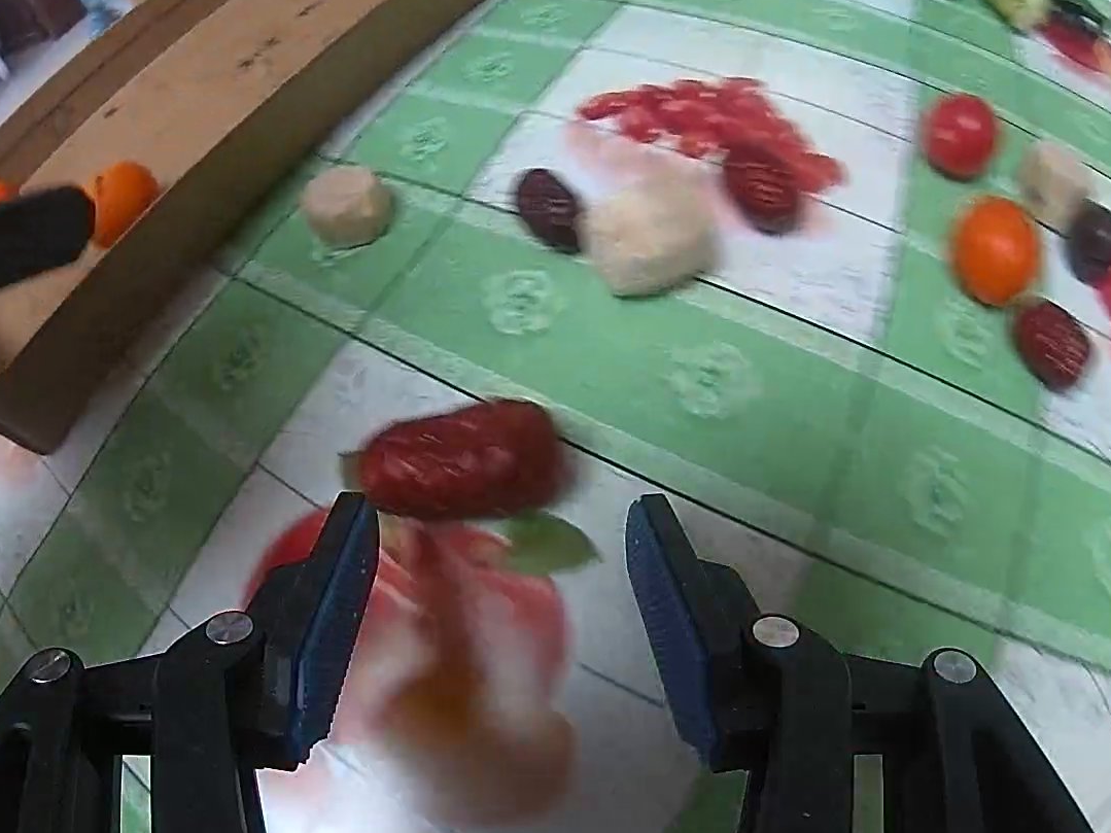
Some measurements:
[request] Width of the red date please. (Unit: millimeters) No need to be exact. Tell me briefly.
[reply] The physical width of the red date comes out to 23 mm.
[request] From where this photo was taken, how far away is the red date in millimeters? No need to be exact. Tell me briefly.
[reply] The z-distance from the camera to the red date is 128 mm.
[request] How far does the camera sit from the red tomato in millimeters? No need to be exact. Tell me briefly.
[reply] The z-distance from the camera to the red tomato is 156 mm.
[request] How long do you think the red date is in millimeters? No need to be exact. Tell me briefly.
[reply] The length of the red date is about 46 mm.
